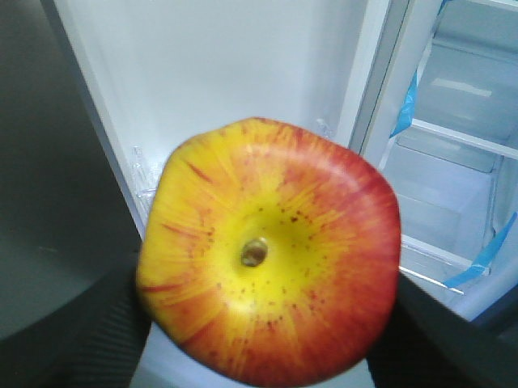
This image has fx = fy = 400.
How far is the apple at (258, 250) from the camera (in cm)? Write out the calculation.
Physical span: about 5.7 cm
Opposite edges: (149, 216), (395, 294)
Apparent span = sqrt((395 - 149)^2 + (294 - 216)^2) = 258 px
Depth = focal length * physical span / apparent span = 400 * 5.7 / 258 = 8.8 cm
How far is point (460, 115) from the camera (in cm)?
101.0
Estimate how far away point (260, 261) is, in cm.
9.5
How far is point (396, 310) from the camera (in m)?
0.086
